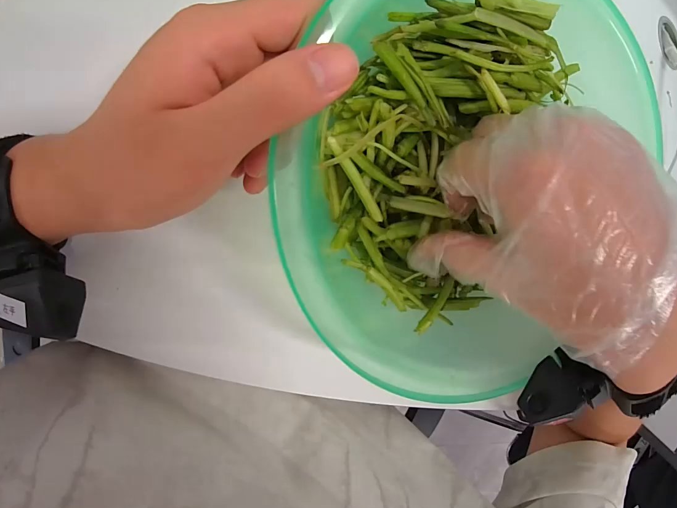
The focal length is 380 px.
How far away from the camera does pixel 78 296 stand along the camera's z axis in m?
0.146

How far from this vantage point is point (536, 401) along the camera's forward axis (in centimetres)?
16.1

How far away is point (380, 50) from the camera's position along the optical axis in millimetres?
169

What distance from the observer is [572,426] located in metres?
0.246

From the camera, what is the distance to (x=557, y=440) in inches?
10.33

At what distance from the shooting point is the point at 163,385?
9.41 inches

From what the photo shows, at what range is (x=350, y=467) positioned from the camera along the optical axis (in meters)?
0.214

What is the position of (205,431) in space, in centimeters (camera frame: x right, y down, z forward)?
(-8.5, 11.6, 21.7)

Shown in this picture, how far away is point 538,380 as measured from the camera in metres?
0.166

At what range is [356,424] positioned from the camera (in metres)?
0.268
